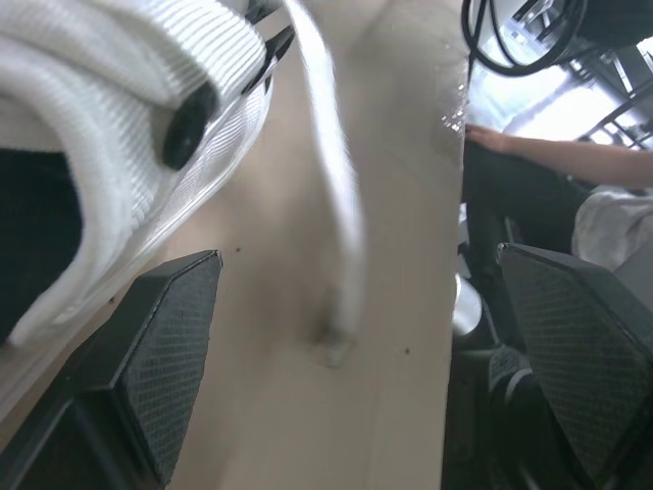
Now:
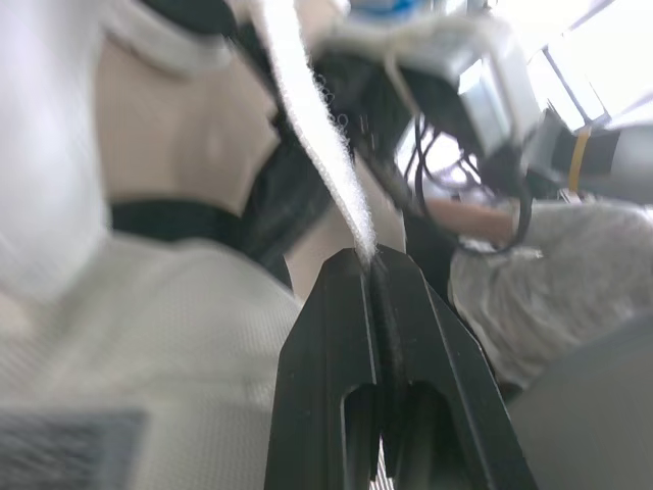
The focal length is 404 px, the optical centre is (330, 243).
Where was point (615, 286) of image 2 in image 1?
out of view
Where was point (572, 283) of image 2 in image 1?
out of view
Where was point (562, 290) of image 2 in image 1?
out of view
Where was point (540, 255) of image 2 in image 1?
out of view
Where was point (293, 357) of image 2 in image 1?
on the gripper
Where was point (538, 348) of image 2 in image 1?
out of view
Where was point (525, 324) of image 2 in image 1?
out of view
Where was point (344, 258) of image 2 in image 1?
on the gripper
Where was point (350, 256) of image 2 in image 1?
on the gripper
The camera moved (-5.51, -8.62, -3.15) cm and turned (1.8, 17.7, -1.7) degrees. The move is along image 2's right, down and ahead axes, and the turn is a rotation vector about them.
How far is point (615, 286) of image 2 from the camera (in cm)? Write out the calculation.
Match in image 1: out of view, so can't triangulate
Depth ≈ 76.5 cm
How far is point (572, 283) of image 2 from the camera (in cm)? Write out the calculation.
Match in image 1: out of view, so can't triangulate
Depth ≈ 80.6 cm
